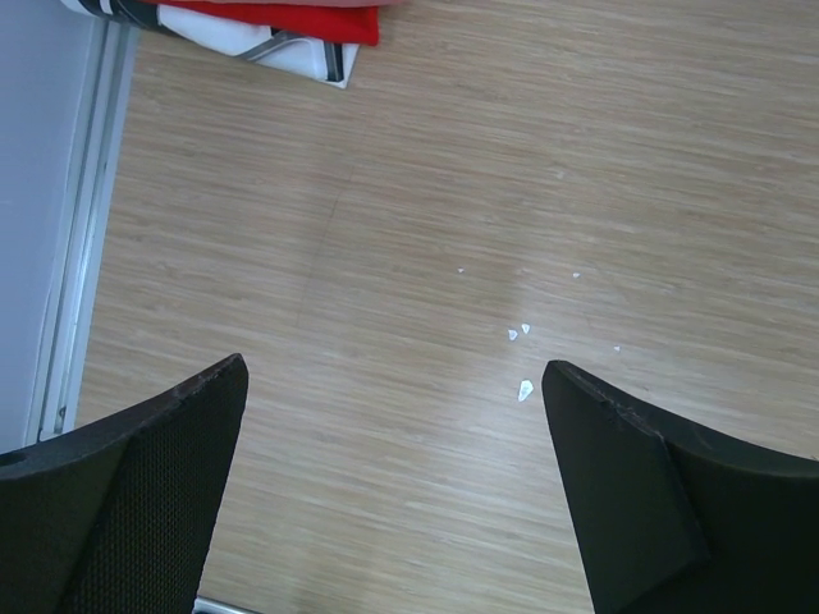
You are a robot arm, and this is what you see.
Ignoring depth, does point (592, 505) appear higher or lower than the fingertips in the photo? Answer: lower
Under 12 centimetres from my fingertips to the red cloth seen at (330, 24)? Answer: no
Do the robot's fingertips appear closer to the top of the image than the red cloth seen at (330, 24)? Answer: no
